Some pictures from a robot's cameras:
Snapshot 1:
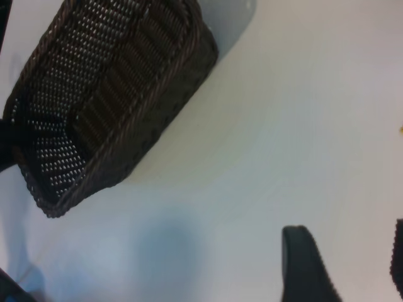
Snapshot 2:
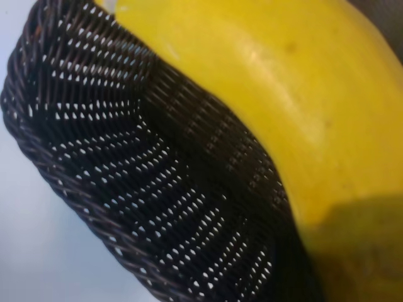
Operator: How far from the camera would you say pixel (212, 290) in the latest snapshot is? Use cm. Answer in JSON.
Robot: {"result_cm": 18.8}
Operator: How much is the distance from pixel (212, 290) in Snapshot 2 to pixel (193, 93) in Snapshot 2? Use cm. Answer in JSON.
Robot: {"result_cm": 14.7}
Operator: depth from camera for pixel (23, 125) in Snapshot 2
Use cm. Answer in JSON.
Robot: {"result_cm": 20.0}
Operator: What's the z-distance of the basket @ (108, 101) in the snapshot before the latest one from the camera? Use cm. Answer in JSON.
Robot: {"result_cm": 47.0}
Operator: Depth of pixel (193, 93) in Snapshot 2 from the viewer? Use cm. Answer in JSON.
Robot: {"result_cm": 26.4}
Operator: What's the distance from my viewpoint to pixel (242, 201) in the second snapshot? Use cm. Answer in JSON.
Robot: {"result_cm": 25.1}
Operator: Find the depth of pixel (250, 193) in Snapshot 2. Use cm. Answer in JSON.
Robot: {"result_cm": 25.0}
